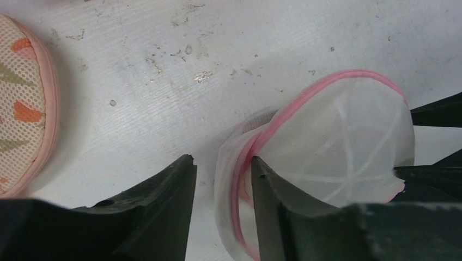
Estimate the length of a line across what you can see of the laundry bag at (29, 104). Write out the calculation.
Physical size ≈ 13.3 cm
Edges: (29, 30), (29, 181)
Apparent size = 181 - 30 = 151 px
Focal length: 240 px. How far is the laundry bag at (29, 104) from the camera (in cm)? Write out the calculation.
Depth = focal length * physical size / apparent size = 240 * 13.3 / 151 = 21.1 cm
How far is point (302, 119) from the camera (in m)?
0.16
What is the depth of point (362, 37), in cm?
28.4
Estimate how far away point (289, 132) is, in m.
0.16
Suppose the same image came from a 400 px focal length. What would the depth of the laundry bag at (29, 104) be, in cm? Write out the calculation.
Depth = focal length * physical size / apparent size = 400 * 13.3 / 151 = 35.2 cm
